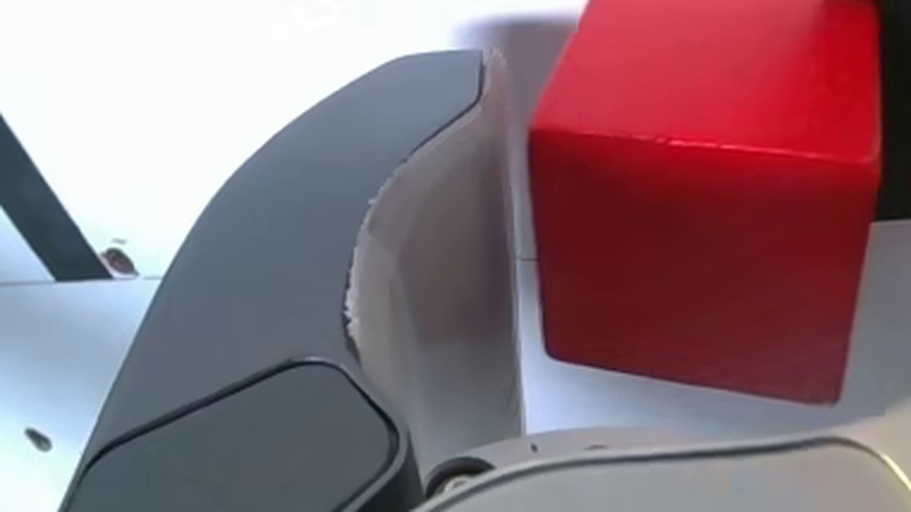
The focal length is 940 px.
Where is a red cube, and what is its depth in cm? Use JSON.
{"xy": [704, 190], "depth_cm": 11.0}
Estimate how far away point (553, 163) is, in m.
0.115
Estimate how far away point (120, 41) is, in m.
0.179
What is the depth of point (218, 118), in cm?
18.2
